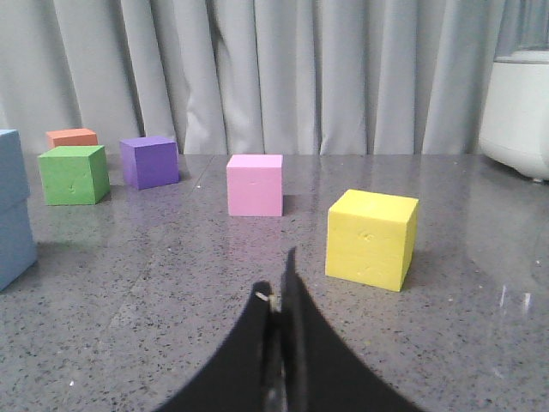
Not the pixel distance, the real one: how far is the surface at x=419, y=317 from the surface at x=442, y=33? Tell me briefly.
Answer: The surface at x=442, y=33 lies at a distance from the surface at x=419, y=317 of about 56.9 cm.
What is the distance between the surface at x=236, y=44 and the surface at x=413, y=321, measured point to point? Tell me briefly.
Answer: Measured point to point, the surface at x=236, y=44 and the surface at x=413, y=321 are 57.3 cm apart.
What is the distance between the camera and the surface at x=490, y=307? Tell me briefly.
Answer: From the lens, the surface at x=490, y=307 is about 31.3 cm away.
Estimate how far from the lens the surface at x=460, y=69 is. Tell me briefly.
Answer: From the lens, the surface at x=460, y=69 is about 73.0 cm away.
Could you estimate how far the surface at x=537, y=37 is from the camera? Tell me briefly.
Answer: The z-distance from the camera to the surface at x=537, y=37 is 69.6 cm.
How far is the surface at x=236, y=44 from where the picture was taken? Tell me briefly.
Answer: The depth of the surface at x=236, y=44 is 72.4 cm.
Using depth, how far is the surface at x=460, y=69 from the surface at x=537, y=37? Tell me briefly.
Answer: Measured in 3D, the distance from the surface at x=460, y=69 to the surface at x=537, y=37 is 12.5 cm.
